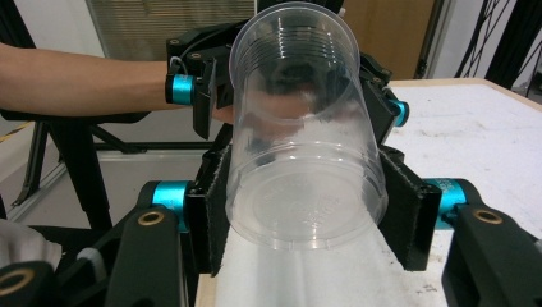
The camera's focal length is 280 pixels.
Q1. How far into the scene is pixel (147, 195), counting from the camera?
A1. 7.8 centimeters

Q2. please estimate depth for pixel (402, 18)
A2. 163.7 centimeters

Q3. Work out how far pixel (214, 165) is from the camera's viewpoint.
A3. 9.2 centimeters

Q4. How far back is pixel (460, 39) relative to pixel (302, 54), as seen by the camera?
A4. 161.8 centimeters

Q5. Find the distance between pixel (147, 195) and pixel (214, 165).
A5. 2.3 centimeters

